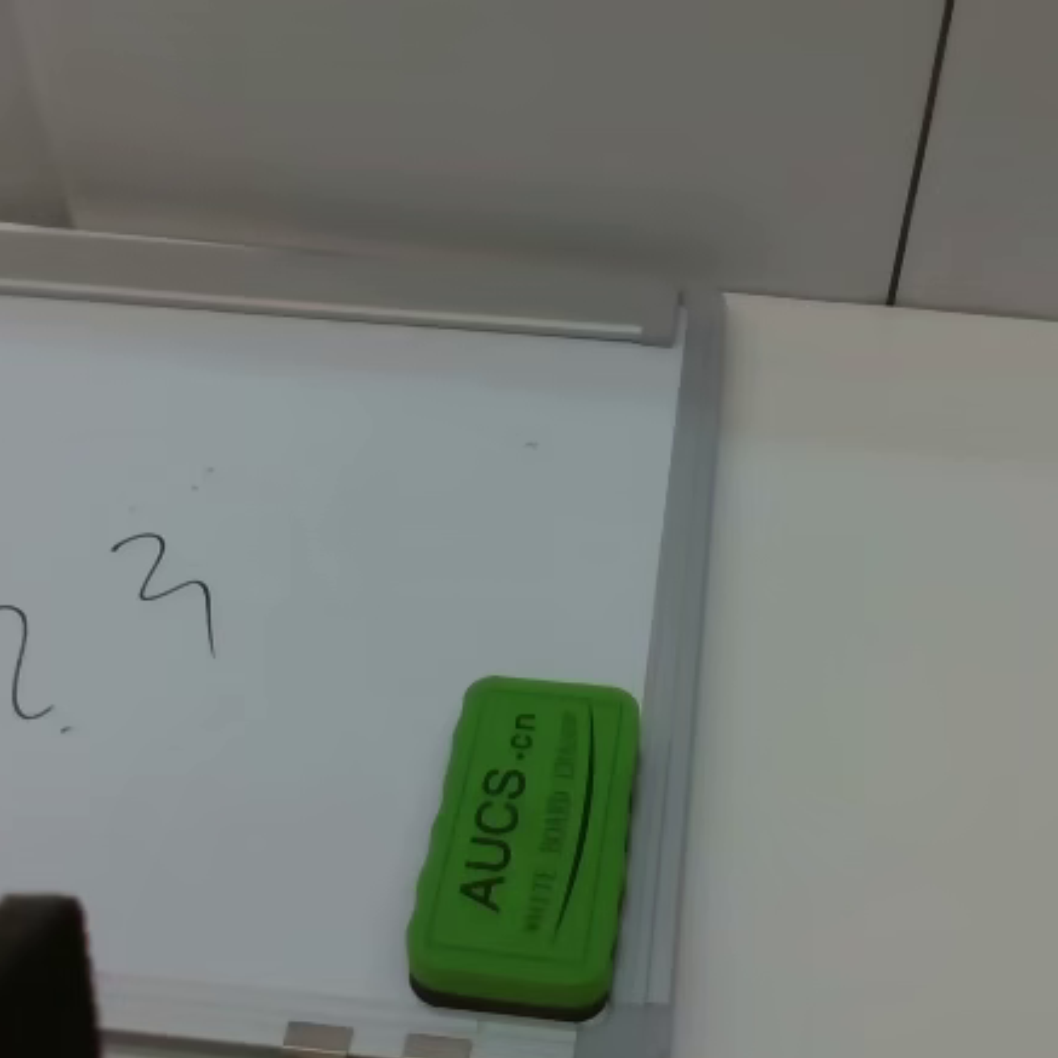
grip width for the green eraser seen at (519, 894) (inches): 2.3
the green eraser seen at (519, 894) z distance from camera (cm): 41.8
